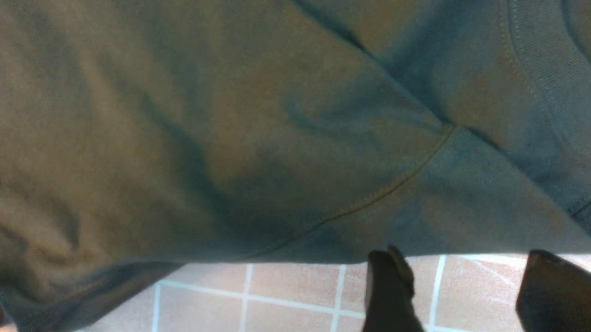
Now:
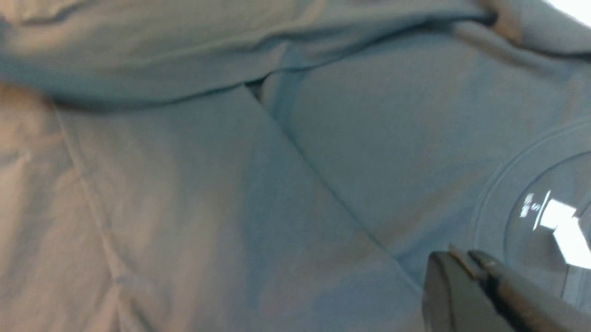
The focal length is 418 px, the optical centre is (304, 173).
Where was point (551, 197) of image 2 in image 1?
out of view
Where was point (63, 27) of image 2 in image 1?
out of view
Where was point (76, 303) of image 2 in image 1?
out of view
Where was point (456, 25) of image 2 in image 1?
out of view
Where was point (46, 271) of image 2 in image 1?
out of view
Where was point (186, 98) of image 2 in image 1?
out of view
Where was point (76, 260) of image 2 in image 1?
out of view
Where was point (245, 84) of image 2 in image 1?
out of view
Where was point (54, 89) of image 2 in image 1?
out of view
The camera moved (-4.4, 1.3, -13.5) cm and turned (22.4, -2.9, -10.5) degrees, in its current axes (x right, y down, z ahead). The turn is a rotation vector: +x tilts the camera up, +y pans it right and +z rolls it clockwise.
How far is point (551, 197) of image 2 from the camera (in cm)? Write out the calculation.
Same point in image 1: out of view, so can't triangulate
Depth by eye ≈ 31.7 cm
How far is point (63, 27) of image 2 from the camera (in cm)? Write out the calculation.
Same point in image 1: out of view, so can't triangulate
Depth by eye ≈ 41.8 cm
